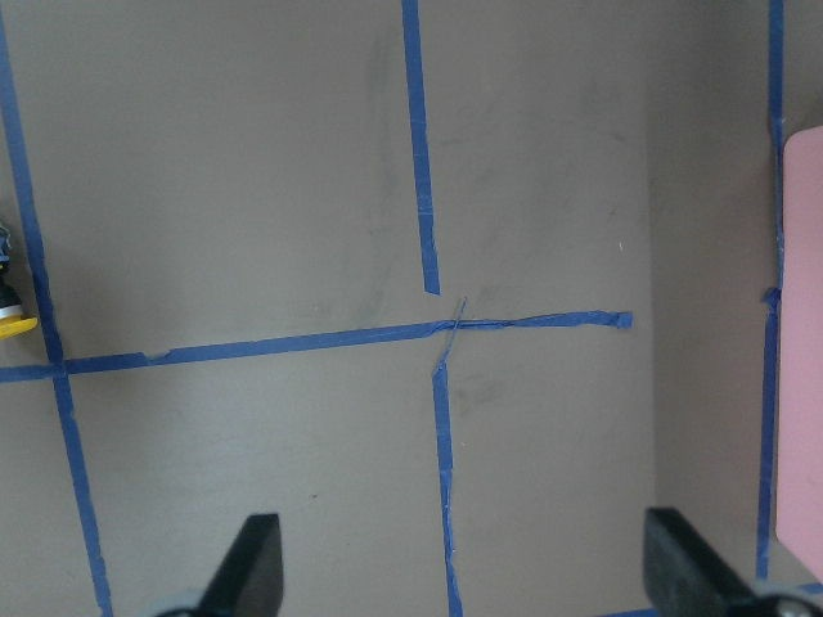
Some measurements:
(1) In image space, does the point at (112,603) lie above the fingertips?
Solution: no
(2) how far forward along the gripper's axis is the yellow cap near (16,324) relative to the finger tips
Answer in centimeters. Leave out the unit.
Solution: 18.7
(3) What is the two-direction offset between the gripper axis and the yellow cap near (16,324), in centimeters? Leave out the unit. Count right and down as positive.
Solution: [-24.5, -3.0]
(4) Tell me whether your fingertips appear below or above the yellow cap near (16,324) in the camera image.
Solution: below
